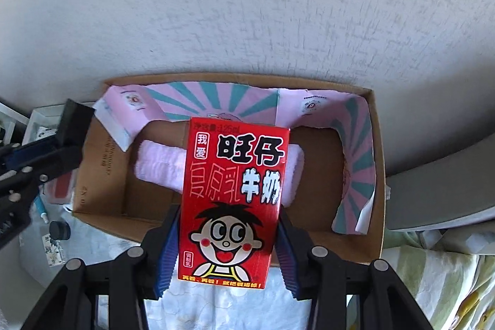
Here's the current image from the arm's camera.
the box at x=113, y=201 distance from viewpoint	25.7 cm.
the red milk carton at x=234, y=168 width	4.6 cm.
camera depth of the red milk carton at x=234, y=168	10.0 cm.
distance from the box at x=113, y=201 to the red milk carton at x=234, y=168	22.5 cm.
